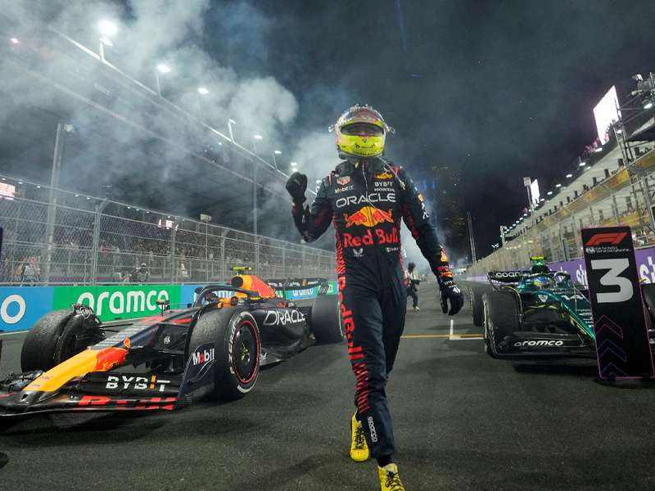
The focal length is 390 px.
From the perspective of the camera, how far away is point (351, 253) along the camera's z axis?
6.76ft

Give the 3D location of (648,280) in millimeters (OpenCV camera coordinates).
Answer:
(5053, 550, 6282)

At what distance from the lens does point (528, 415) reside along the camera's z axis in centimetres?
255

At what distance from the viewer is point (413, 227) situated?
2.31 meters

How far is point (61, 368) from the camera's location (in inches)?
101

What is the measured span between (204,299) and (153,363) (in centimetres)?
144

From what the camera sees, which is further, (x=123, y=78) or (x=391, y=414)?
(x=123, y=78)

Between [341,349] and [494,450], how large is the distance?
10.7 ft

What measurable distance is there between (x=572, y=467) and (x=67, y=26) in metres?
14.7

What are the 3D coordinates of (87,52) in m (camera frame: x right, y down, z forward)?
(-7.63, -6.11, 12.11)

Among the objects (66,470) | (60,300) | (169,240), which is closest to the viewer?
(66,470)

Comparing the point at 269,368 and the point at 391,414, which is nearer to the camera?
the point at 391,414

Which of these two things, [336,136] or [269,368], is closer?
[336,136]

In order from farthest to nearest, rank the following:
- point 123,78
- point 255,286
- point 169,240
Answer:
1. point 123,78
2. point 169,240
3. point 255,286

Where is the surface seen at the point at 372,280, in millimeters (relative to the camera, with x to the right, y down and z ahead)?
(230, 178, 1993)

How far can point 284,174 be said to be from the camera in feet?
89.8

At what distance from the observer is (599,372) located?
322cm

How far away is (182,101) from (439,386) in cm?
1711

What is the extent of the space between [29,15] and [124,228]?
6787 millimetres

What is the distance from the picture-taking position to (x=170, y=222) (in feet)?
33.3

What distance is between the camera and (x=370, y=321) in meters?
1.91

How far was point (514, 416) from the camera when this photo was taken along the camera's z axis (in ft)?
8.28

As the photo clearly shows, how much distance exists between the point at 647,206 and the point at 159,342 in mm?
7767
